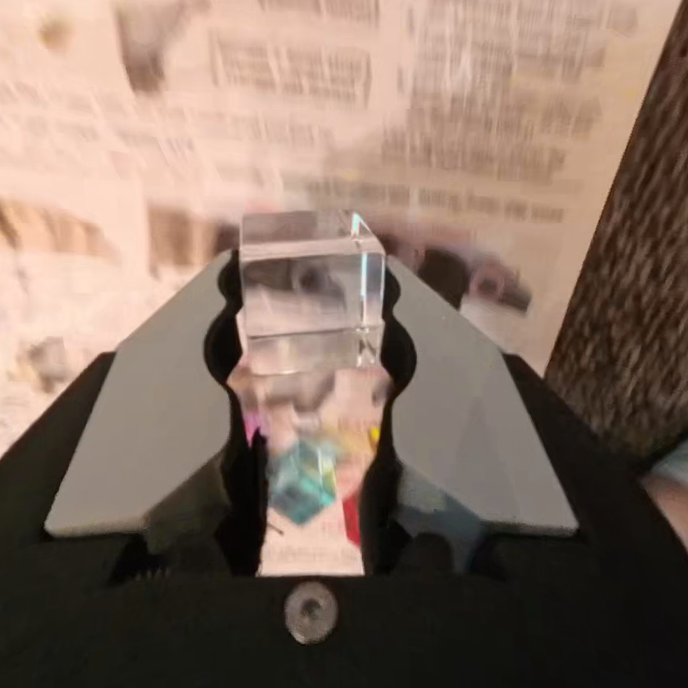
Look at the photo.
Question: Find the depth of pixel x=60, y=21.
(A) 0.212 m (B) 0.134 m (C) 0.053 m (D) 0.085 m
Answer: B

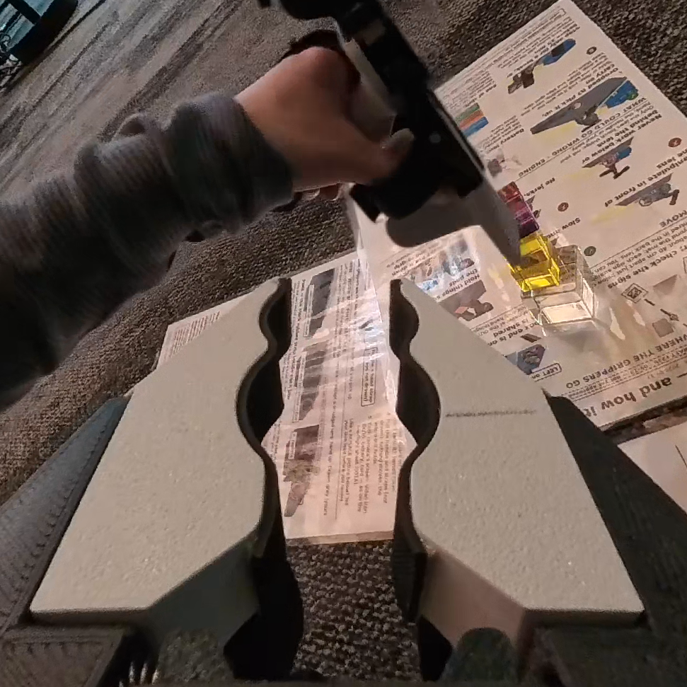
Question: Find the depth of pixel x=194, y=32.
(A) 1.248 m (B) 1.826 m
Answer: A

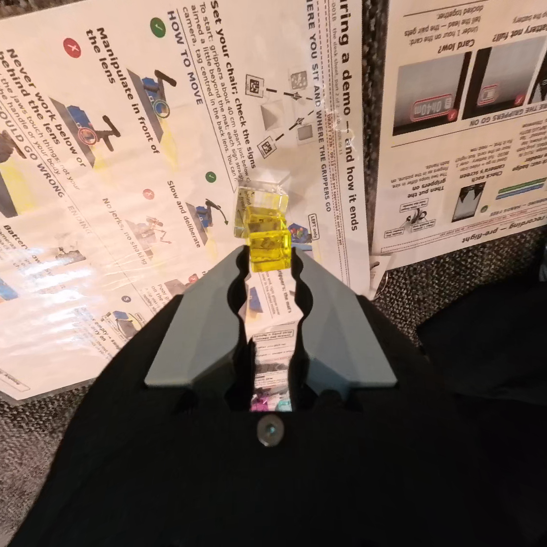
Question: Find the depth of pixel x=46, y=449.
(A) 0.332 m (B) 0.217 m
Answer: A

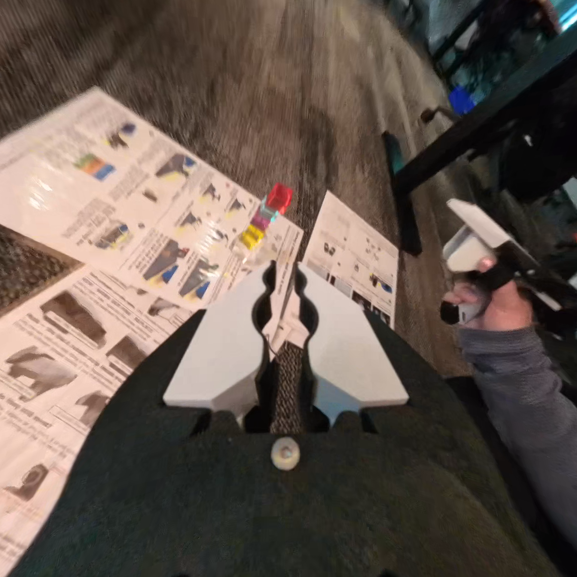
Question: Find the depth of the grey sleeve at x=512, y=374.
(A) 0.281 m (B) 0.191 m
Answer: A

